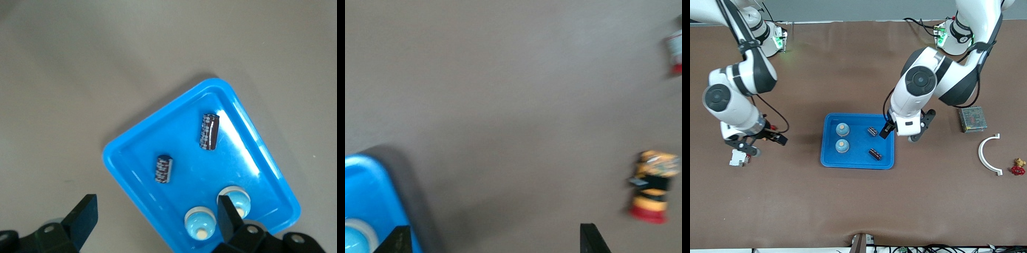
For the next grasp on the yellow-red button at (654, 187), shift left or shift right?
Right.
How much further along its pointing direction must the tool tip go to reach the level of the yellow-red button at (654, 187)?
5.7 inches.
